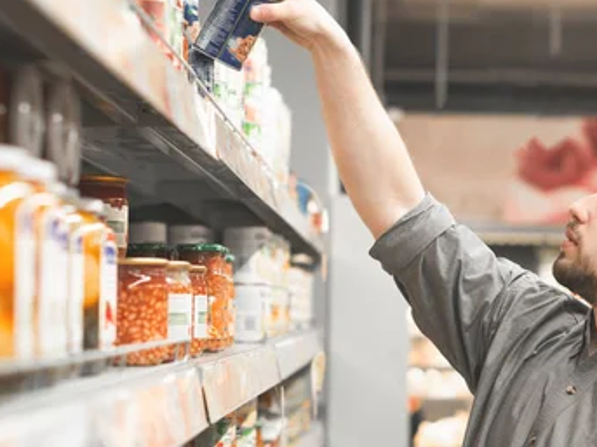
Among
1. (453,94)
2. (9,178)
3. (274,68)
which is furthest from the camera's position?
(453,94)

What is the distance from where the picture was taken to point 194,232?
8.08ft

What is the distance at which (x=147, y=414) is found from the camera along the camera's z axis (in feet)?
4.07

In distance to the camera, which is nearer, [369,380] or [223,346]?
[223,346]

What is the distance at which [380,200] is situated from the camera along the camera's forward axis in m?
2.33

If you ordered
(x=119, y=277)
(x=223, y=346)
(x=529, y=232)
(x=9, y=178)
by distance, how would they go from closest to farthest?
1. (x=9, y=178)
2. (x=119, y=277)
3. (x=223, y=346)
4. (x=529, y=232)

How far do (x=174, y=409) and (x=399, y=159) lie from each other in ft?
3.48

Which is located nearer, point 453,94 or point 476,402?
point 476,402

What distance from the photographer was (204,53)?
1.89 m

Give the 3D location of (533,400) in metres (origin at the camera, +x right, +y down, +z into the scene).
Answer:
(0.45, 0.34, 2.21)

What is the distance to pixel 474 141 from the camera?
808 centimetres

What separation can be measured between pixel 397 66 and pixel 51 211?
10.3 m

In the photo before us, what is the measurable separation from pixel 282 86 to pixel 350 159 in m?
2.34

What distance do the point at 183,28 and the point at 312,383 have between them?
7.82 feet

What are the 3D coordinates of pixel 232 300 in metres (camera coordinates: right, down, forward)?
(-0.13, 0.15, 2.27)

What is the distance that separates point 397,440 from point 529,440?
9.19ft

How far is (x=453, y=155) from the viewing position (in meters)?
8.08

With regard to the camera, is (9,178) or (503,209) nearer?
(9,178)

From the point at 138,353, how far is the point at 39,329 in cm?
47

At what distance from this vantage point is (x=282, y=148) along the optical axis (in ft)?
10.3

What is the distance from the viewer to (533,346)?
7.69 feet

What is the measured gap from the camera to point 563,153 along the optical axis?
7857 mm

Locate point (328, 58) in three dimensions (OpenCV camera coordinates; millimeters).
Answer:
(57, -318, 2223)
